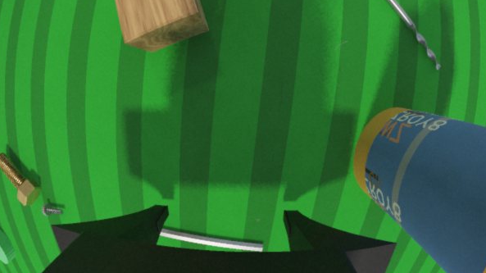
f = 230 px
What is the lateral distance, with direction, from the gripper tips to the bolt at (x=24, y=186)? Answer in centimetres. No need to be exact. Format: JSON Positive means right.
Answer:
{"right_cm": -15}
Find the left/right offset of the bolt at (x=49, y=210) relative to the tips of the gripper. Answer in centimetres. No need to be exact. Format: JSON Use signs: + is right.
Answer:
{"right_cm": -14}
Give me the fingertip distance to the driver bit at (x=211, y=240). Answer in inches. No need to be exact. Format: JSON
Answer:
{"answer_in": 1}
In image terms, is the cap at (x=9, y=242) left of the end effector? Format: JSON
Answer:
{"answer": true}
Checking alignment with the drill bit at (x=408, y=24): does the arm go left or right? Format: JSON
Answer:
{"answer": "right"}
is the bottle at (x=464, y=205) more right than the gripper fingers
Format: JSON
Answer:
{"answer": true}
